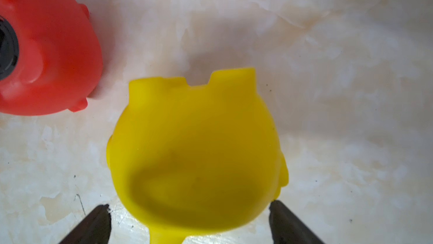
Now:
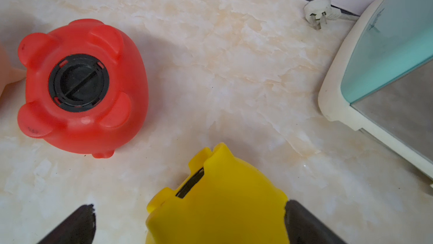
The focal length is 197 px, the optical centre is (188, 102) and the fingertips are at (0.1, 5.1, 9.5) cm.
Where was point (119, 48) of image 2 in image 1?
out of view
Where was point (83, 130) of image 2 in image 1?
[21, 93]
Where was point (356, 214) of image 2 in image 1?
[385, 74]
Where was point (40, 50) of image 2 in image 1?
out of view
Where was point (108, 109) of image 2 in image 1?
[24, 64]
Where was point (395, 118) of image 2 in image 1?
out of view
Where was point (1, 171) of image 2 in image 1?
[20, 145]
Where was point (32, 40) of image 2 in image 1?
out of view
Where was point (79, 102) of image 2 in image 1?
[1, 67]
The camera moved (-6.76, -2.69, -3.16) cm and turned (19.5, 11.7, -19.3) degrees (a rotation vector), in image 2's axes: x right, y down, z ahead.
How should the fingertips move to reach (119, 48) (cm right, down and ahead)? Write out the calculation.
In image 1: out of view, so can't triangulate
Depth by eye ≈ 15.5 cm
Right of the camera ≈ -5.5 cm
Down from the camera ≈ -3.9 cm
From the fingertips = (right, down, depth) − fingertips = (-5.5, -3.9, 15.5) − (0.1, 5.1, 9.5) = (-5.6, -9.0, 6.0) cm
Between the fingers? no
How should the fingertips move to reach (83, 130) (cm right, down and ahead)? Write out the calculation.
In image 1: (21, 93)
Lens distortion: small
Corrected for the turn = (21, 93) rotated by (-19.5, -11.7, 19.3) degrees = (-57, 90)
Parallax in x = -57 − 83 = -140 px
Pixels from centre = -57 − 188 = -245 px
Depth = (focal length × move right − pixels from centre × move ahead) ÷ parallax = (197 × (-6.76) − (-245) × (-3.16)) ÷ (-140) = (-1331.72 − 774.2) ÷ (-140) = -2105.92 ÷ (-140) = 15.0 cm
Right of the camera = (x − centre x) × depth ÷ focal length = (83 − 188) × 15.0 ÷ 197 = -8.0 cm
Down from the camera = (y − centre y) × depth ÷ focal length = (130 − 102) × 15.0 ÷ 197 = 2.1 cm
From the fingertips = (right, down, depth) − fingertips = (-8.0, 2.1, 15.0) − (0.1, 5.1, 9.5) = (-8.1, -3.0, 5.5) cm
Between the fingers? no
